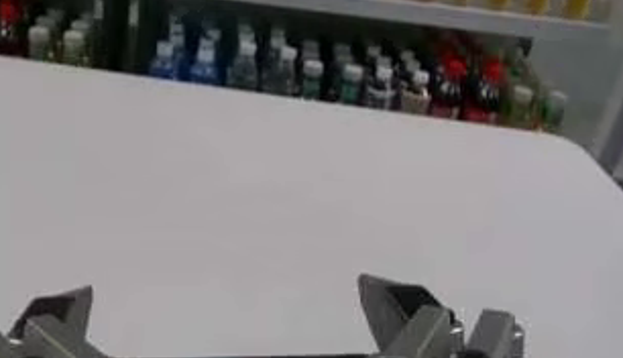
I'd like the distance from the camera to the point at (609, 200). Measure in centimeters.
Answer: From where the picture was taken, the point at (609, 200) is about 54.2 centimeters away.
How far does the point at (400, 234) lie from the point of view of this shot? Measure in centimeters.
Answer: From the viewpoint of this photo, the point at (400, 234) is 44.2 centimeters away.
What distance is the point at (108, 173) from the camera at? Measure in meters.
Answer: Along the camera's viewing axis, the point at (108, 173) is 0.433 meters out.
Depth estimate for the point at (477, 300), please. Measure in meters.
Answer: In camera coordinates, the point at (477, 300) has a depth of 0.401 meters.
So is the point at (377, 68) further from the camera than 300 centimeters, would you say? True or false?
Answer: False
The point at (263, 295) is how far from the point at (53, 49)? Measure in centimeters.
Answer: Between the point at (53, 49) and the point at (263, 295), the distance is 109.7 centimeters.
